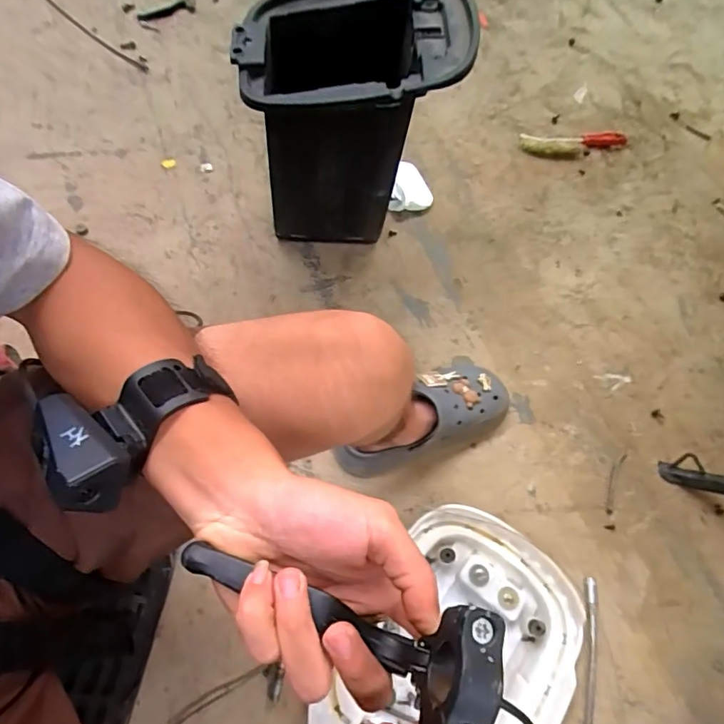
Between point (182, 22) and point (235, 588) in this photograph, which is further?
point (182, 22)

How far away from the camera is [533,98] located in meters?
1.05

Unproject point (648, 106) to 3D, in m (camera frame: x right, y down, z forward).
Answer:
(0.608, -0.541, 1.086)

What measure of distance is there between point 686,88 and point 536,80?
0.38 metres

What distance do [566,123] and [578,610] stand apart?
3.003 feet

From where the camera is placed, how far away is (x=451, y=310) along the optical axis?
857 millimetres

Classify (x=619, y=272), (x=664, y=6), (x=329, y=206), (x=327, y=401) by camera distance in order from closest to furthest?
(x=327, y=401) < (x=329, y=206) < (x=619, y=272) < (x=664, y=6)

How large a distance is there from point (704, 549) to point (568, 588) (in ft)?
0.77

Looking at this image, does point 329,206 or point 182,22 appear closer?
point 329,206

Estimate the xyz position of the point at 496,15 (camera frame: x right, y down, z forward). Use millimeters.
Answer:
(292, -751, 1114)

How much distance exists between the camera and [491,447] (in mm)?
765

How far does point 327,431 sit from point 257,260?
0.60m

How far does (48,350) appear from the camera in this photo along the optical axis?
0.989 ft

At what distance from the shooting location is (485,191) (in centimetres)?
96.3

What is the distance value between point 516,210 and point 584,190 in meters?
0.15

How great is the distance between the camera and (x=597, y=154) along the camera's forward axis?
1025mm

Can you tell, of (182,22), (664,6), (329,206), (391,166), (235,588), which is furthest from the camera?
(664,6)

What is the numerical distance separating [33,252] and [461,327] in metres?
0.66

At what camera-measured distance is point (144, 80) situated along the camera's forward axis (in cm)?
98.8

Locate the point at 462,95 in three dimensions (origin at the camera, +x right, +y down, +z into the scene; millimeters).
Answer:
(203, -536, 1033)

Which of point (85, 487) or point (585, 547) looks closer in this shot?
point (85, 487)

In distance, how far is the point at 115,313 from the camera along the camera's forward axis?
301 millimetres

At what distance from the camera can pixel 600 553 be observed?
70.7cm
